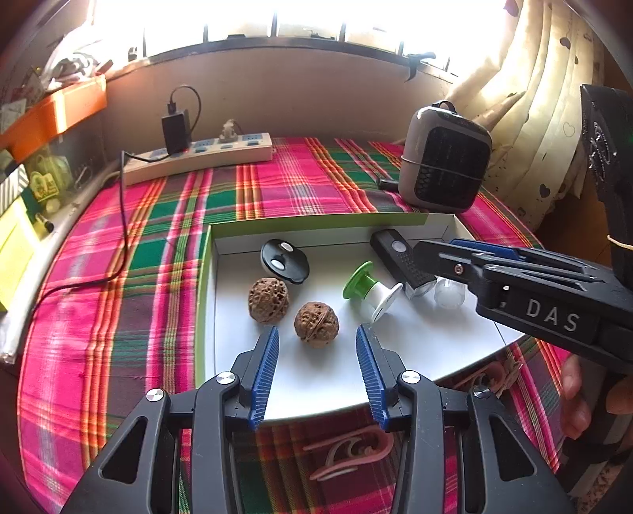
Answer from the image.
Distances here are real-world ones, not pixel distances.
Prompt: Please determine how far apart pixel 449,133 and pixel 239,153 are.
Response: 11.2 in

Prompt: Depth of pixel 347,94 from the viewer?
Response: 16.4 in

Prompt: Is pixel 382,218 nearer the camera than pixel 337,351 is? (Y/N)
Response: N

Prompt: distance from camera to pixel 449,133?
Response: 8.4 in

Prompt: how far past pixel 273,315 is pixel 239,153, depth-wise
Response: 6.7 in

Prompt: What is the distance between the camera and pixel 133,184?
Response: 11.4 in

Prompt: If you stretched a string from pixel 133,184 straight to pixel 347,94, how long would it be?
Response: 17.5 in

